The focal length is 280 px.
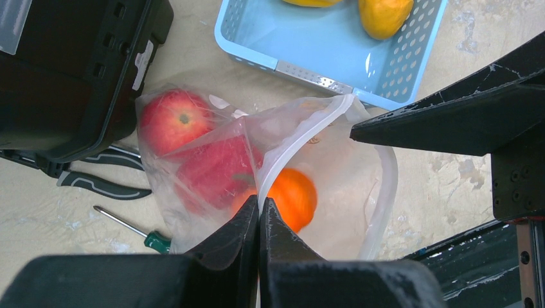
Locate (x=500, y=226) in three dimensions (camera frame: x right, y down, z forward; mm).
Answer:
(323, 103, 394)

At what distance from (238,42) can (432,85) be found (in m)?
0.264

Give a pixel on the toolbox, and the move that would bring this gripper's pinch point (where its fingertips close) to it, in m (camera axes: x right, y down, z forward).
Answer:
(65, 70), offset (-0.131, -0.080, 0.032)

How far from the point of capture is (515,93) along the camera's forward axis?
0.352ft

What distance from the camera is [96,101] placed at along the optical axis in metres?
0.213

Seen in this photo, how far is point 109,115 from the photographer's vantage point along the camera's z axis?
0.226 meters

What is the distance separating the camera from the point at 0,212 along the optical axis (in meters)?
0.322

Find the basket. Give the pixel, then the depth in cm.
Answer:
(321, 48), 34.9 cm

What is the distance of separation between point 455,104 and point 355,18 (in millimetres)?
275

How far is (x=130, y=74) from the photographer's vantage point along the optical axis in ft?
0.775

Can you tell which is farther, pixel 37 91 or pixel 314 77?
pixel 314 77

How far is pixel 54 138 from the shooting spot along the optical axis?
19.3cm

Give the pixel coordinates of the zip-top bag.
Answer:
(347, 167)

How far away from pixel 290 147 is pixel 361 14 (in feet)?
0.884

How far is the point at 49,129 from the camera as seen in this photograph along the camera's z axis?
0.183 metres

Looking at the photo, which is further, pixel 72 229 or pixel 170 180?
pixel 72 229

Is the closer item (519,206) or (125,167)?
(519,206)

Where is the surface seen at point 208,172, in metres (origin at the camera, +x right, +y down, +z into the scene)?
(-0.063, 0.017, 0.259)

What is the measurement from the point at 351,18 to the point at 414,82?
129 millimetres

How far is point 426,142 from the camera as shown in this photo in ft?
0.497
